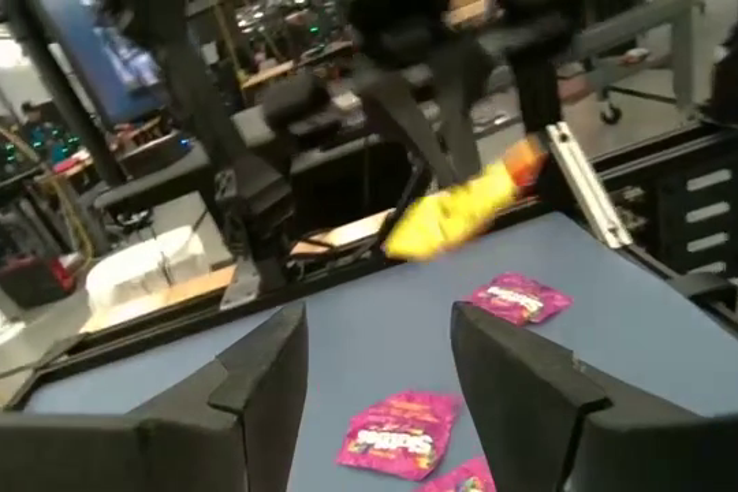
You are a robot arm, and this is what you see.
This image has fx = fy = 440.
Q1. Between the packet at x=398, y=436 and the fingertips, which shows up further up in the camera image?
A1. the fingertips

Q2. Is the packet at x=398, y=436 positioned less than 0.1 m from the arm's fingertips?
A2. no

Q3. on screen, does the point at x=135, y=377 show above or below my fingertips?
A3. below

